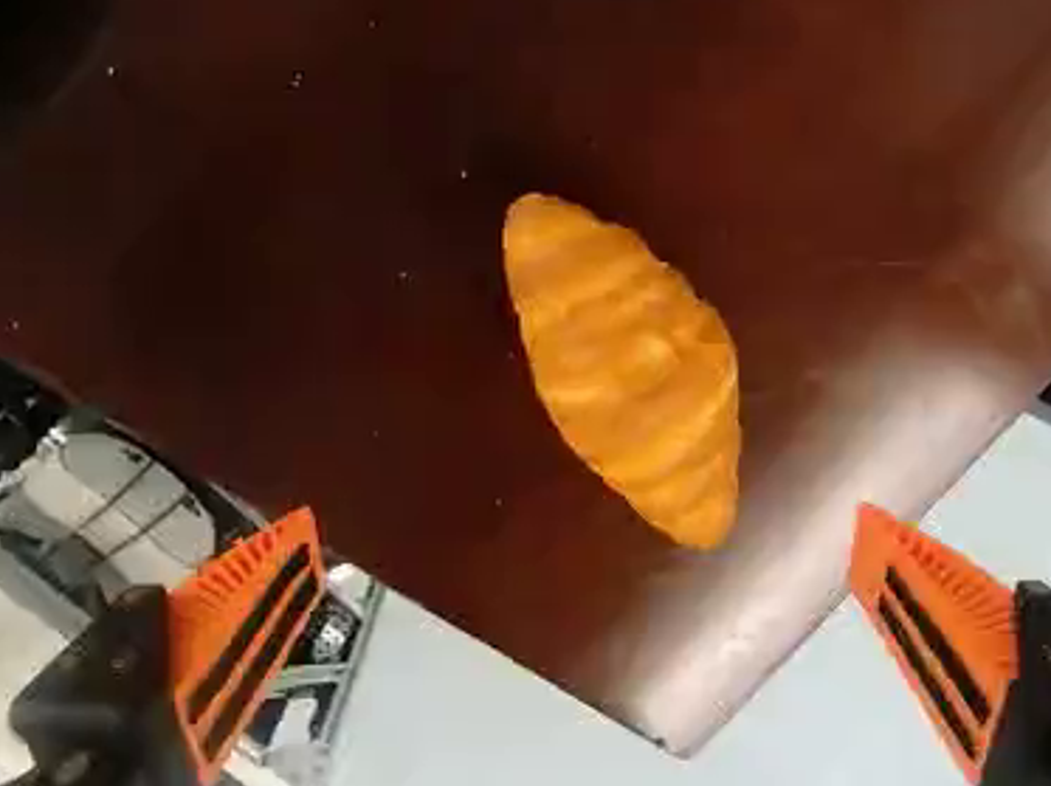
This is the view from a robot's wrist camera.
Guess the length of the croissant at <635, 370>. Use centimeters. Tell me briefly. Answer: 11.4 cm.
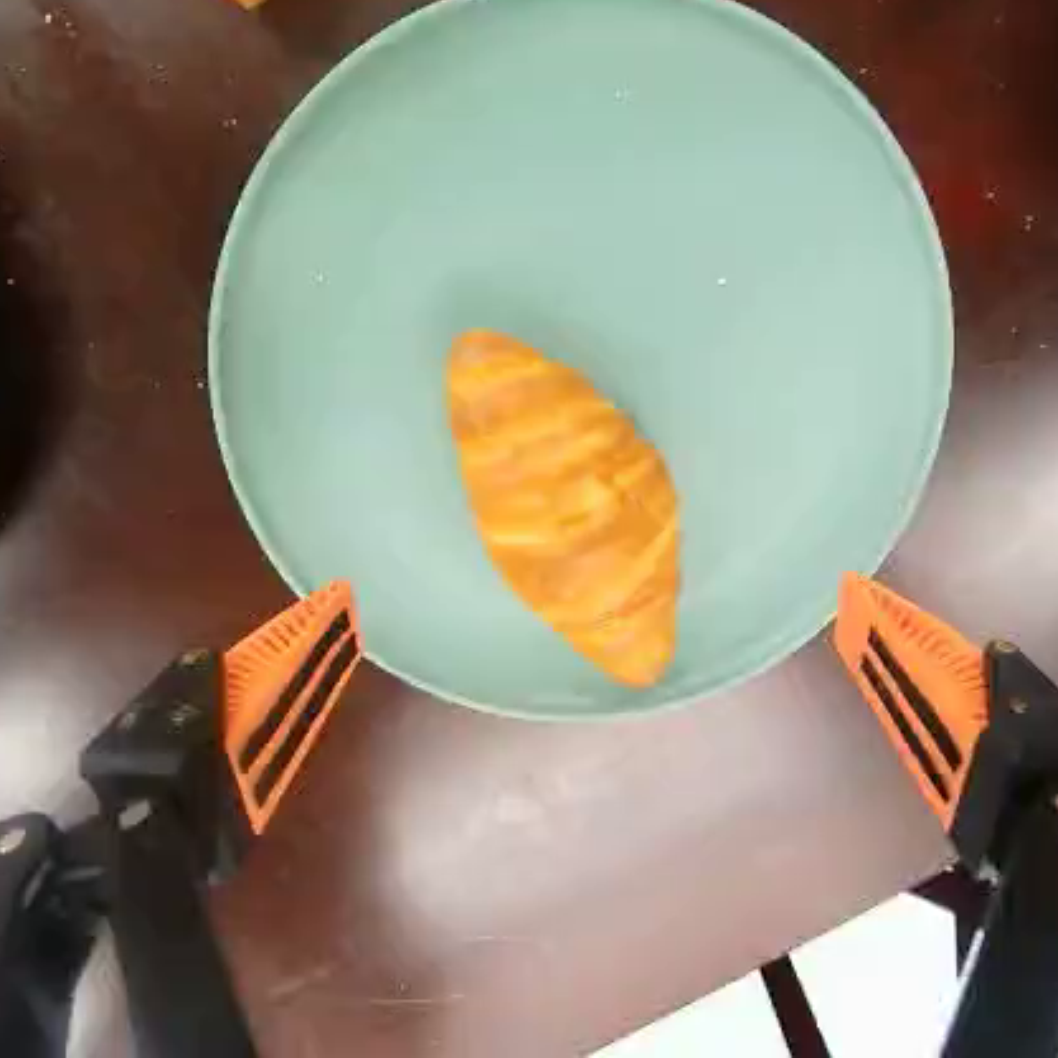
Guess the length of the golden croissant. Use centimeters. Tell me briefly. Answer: 11.9 cm.
